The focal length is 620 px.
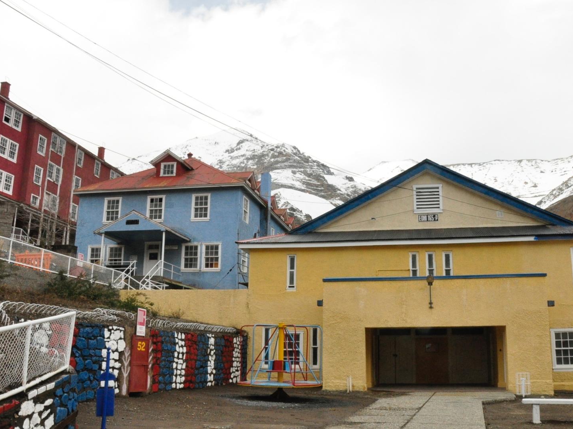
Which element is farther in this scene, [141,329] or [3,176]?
[3,176]

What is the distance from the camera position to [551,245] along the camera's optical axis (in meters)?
22.2

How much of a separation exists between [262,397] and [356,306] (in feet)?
15.4

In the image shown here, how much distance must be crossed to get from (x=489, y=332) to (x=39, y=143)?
35.9 m

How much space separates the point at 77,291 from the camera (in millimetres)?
20824

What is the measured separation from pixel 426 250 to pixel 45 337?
16.7 m

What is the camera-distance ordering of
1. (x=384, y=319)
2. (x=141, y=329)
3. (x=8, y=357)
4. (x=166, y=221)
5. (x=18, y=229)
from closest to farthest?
(x=8, y=357)
(x=141, y=329)
(x=384, y=319)
(x=166, y=221)
(x=18, y=229)

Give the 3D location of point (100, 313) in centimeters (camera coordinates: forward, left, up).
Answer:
(1455, 427, -228)

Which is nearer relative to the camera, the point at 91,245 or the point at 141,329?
the point at 141,329

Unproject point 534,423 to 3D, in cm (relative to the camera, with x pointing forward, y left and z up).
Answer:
(1232, -501, -423)

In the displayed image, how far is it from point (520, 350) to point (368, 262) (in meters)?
6.56

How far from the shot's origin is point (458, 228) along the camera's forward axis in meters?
24.4

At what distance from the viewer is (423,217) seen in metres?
24.8

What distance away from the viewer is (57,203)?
47986mm

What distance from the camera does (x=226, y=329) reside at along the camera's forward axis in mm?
21720

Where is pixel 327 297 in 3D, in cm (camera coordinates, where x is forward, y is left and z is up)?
(2071, -138, -278)

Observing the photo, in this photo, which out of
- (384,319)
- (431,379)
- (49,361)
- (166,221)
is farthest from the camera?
(166,221)

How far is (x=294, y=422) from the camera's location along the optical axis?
1256 cm

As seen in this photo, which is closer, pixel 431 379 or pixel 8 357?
pixel 8 357

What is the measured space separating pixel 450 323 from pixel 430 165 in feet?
25.9

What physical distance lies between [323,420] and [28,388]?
700 cm

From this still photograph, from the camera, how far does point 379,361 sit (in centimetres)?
2410

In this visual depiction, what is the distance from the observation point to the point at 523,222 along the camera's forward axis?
78.7ft
